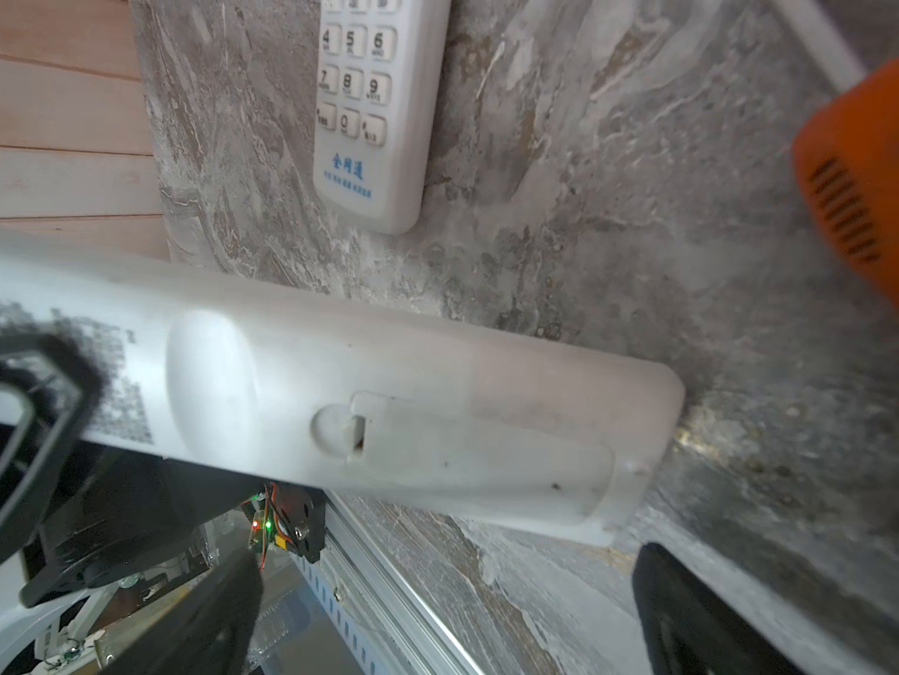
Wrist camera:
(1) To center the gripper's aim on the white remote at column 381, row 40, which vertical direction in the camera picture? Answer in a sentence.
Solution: Going by the hand-eye camera, the hand must shift toward the white remote at column 381, row 40 up.
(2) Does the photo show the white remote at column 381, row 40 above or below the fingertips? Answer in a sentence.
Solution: The white remote at column 381, row 40 appears above the fingertips in the photo.
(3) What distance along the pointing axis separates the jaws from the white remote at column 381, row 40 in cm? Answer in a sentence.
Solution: Moving straight along its axis, the tool tip reaches the level of the white remote at column 381, row 40 after 7.3 centimeters.
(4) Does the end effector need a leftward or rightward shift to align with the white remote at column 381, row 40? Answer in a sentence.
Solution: The lateral correction needed for the white remote at column 381, row 40 is to the left.
